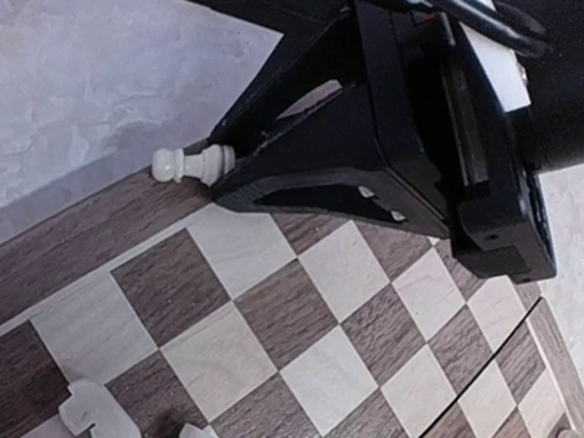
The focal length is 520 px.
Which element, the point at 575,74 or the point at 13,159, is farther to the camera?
the point at 13,159

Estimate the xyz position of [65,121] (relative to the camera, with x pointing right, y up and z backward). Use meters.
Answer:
(-0.090, 0.041, -0.193)

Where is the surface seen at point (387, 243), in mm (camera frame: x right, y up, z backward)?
(39, -10, -212)

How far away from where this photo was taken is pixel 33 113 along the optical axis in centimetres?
18.8

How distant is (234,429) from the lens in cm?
16.2

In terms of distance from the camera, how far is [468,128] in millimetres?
106

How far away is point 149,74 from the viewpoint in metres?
0.216

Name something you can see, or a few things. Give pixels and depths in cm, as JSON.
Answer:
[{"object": "pawn", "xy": [189, 165], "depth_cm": 17.5}]

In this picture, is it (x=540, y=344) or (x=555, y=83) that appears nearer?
(x=555, y=83)

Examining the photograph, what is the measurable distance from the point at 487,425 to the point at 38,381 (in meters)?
0.186

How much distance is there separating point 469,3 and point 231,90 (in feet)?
0.536

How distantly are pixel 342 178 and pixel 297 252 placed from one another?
0.224 feet

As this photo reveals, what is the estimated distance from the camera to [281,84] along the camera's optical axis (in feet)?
0.525

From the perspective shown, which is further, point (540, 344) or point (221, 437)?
point (540, 344)

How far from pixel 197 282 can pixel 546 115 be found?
119mm

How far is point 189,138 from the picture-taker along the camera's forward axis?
8.45 inches

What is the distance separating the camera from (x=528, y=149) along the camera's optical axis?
114mm

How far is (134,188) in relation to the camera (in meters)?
0.172
